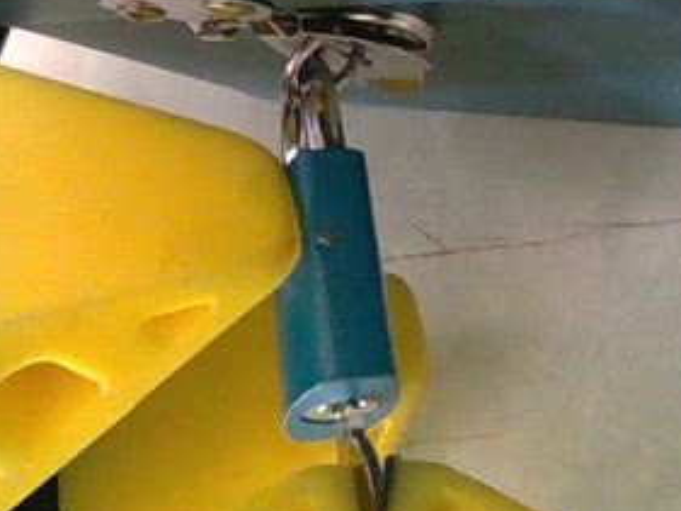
Depth of the spot at pixel column 347, row 316 from the viewer?
I'd say 9.1 cm.
Give the depth of the spot at pixel column 541, row 376 relative to the camera.
Close to 13.1 cm.
Distance, the spot at pixel column 98, row 3 to the spot at pixel column 548, row 173?
About 6.7 cm, straight-line.
